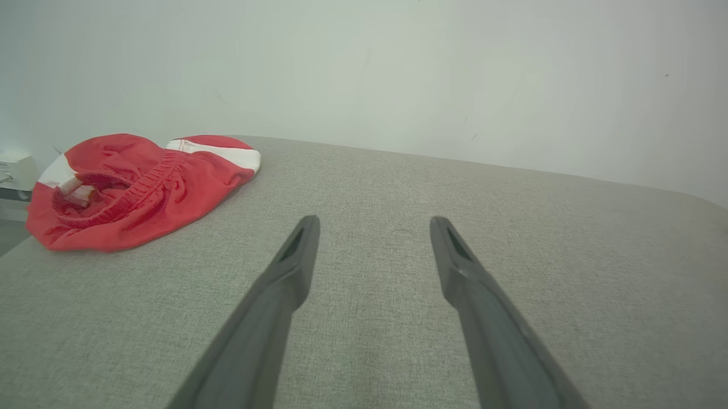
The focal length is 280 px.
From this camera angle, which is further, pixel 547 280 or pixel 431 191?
pixel 431 191

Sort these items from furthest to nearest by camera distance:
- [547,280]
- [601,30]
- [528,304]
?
[601,30], [547,280], [528,304]

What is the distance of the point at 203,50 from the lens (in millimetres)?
556

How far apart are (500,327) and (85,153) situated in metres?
0.439

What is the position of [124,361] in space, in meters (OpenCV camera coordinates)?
(-0.155, 0.094, 0.167)

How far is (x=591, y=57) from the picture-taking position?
0.549 meters

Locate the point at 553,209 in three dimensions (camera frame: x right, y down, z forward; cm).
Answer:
(24.2, -0.7, 34.8)

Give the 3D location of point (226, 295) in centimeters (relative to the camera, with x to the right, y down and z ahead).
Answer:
(-10.6, 6.1, 20.7)

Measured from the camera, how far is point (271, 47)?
0.554 meters

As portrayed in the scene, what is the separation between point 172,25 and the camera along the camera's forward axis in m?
0.533

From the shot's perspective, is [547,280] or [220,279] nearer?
[220,279]

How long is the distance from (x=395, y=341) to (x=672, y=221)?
447mm

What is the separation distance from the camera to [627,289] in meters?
0.247

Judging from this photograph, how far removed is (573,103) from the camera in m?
0.598

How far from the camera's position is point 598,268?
0.872 ft

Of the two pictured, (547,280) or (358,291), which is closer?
(358,291)

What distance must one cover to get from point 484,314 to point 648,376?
0.769ft

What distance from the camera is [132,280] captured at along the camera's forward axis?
0.210 metres

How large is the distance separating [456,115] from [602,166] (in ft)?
1.342

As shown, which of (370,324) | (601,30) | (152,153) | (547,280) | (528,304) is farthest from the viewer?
(601,30)

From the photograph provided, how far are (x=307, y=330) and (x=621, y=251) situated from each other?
1.107 feet

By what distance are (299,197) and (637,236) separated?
40.7 centimetres

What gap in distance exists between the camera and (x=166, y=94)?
602mm
